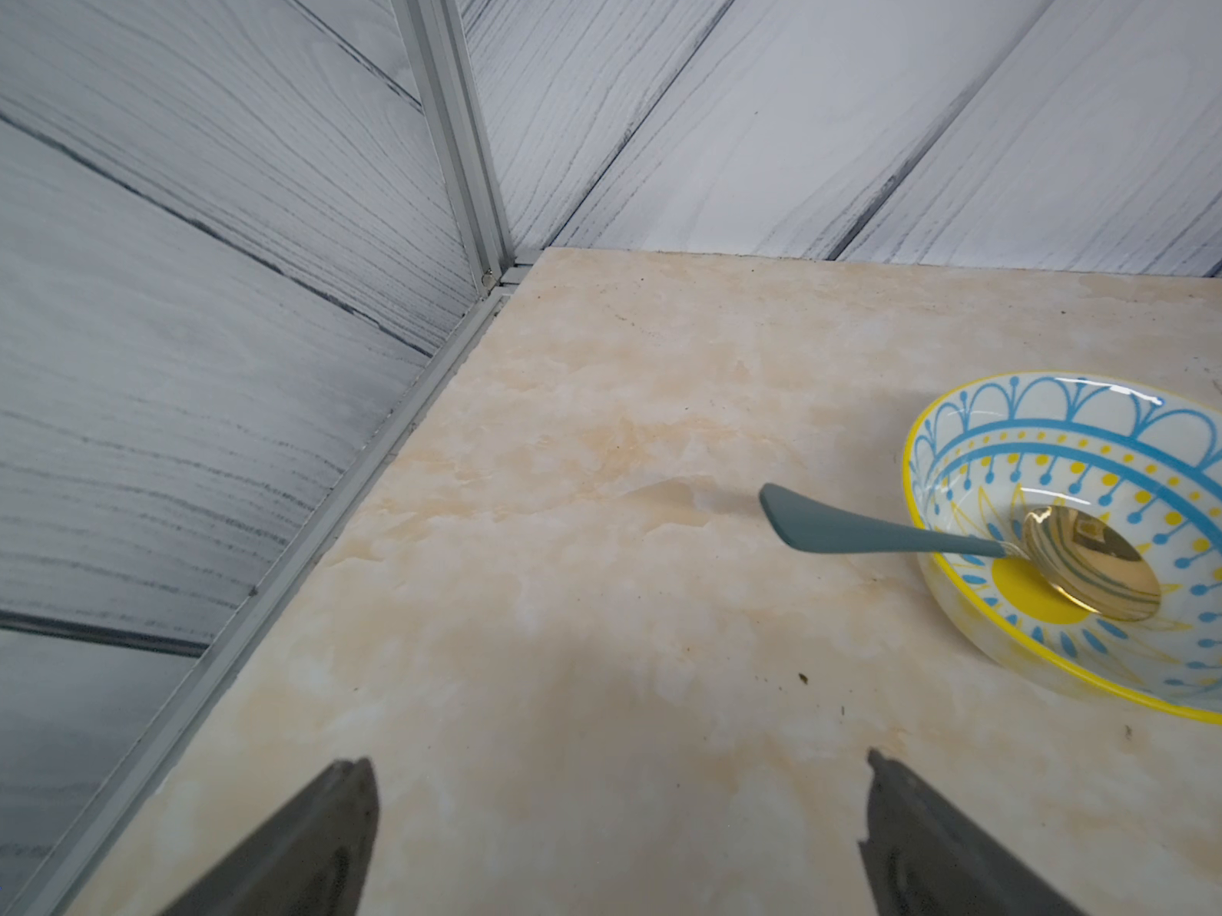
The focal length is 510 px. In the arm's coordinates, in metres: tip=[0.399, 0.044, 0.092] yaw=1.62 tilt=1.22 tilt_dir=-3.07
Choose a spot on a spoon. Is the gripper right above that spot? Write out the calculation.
Spoon: pixel (1095, 568)
Spot straight below the gripper: (619, 854)
Error right in the image ≈ 0.160 m
Error up in the image ≈ 0.067 m
Image right, in the arm's axes = (cos(yaw), sin(yaw)) = (cos(1.62), sin(1.62)) = (-0.049, 0.999)
Image up, in the arm's axes = (-sin(yaw), cos(yaw)) = (-0.999, -0.049)
Move = error right × image right + error up × image up = 0.160 × (-0.049, 0.999) + 0.067 × (-0.999, -0.049) = (-0.075, 0.157) m
New position = tip + move = (0.399, 0.044) + (-0.075, 0.157) = (0.324, 0.201) m
Distance to move = √((-0.075)² + 0.157²) = 0.174 m
Lined up (within 0.02 m)? 0.174 ≥ 0.02, so no
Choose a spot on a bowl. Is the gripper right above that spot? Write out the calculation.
Bowl: pixel (1023, 441)
Spot straight below the gripper: (619, 854)
Error right in the image ≈ 0.158 m
Error up in the image ≈ 0.113 m
Image right, in the arm's axes = (cos(yaw), sin(yaw)) = (cos(1.62), sin(1.62)) = (-0.049, 0.999)
Image up, in the arm's axes = (-sin(yaw), cos(yaw)) = (-0.999, -0.049)
Move = error right × image right + error up × image up = 0.158 × (-0.049, 0.999) + 0.113 × (-0.999, -0.049) = (-0.121, 0.152) m
New position = tip + move = (0.399, 0.044) + (-0.121, 0.152) = (0.278, 0.196) m
Distance to move = √((-0.121)² + 0.152²) = 0.194 m
Lined up (within 0.02 m)? 0.194 ≥ 0.02, so no
